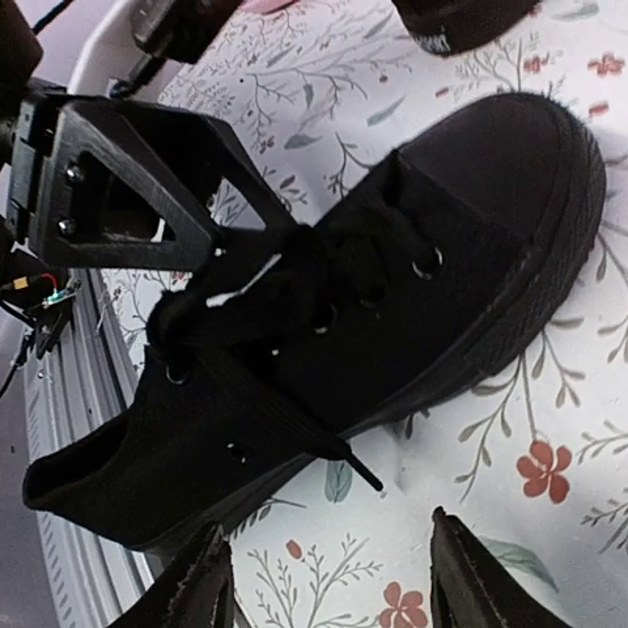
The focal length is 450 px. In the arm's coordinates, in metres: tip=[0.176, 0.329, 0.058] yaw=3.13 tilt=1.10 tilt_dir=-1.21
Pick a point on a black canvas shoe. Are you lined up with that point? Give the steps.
Black canvas shoe: at (449, 26)
Where the gripper would land if lowered vertically: (421, 539)
Gap right in the image: about 0.064 m
Gap up in the image: about 0.218 m
Image right, in the arm's axes = (cos(yaw), sin(yaw)) = (cos(3.13), sin(3.13)) = (-1.000, 0.012)
Image up, in the arm's axes = (-sin(yaw), cos(yaw)) = (-0.012, -1.000)
Move = gap right * image right + gap up * image up = 0.064 * (-1.000, 0.012) + 0.218 * (-0.012, -1.000) = (-0.067, -0.217) m
New position = tip + move = (0.176, 0.329) + (-0.067, -0.217) = (0.109, 0.112) m
Length of the move = sqrt((-0.067)^2 + (-0.217)^2) = 0.227 m
Lined up (within 0.02 m)? 0.227 >= 0.02, so no
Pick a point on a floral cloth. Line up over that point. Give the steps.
Floral cloth: at (589, 463)
Where the gripper would land if lowered vertically: (421, 539)
Gap right in the image: about 0.055 m
Gap up in the image: about 0.014 m
Image right, in the arm's axes = (cos(yaw), sin(yaw)) = (cos(3.13), sin(3.13)) = (-1.000, 0.012)
Image up, in the arm's axes = (-sin(yaw), cos(yaw)) = (-0.012, -1.000)
Move = gap right * image right + gap up * image up = 0.055 * (-1.000, 0.012) + 0.014 * (-0.012, -1.000) = (-0.055, -0.013) m
New position = tip + move = (0.176, 0.329) + (-0.055, -0.013) = (0.121, 0.316) m
Length of the move = sqrt((-0.055)^2 + (-0.013)^2) = 0.057 m
Lined up to begin with (within 0.02 m)? 0.057 >= 0.02, so no
